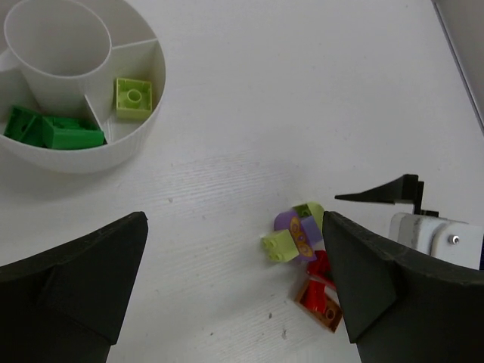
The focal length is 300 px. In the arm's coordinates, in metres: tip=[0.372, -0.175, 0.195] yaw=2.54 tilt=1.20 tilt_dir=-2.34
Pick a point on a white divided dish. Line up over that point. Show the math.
White divided dish: pixel (66, 49)
Spot straight below the gripper: (172, 245)
Gap right in the picture ≈ -0.110 m
Gap up in the picture ≈ 0.151 m
Picture right, in the arm's axes = (cos(yaw), sin(yaw)) = (cos(2.54), sin(2.54)) = (-0.824, 0.566)
Picture up, in the arm's axes = (-sin(yaw), cos(yaw)) = (-0.566, -0.824)
Move = gap right × picture right + gap up × picture up = -0.110 × (-0.824, 0.566) + 0.151 × (-0.566, -0.824) = (0.005, -0.187) m
Target = tip + move = (0.372, -0.175) + (0.005, -0.187) = (0.377, -0.362) m
Distance to move = √(0.005² + (-0.187)²) = 0.187 m
Lined up before the move (within 0.02 m)? 0.187 ≥ 0.02, so no
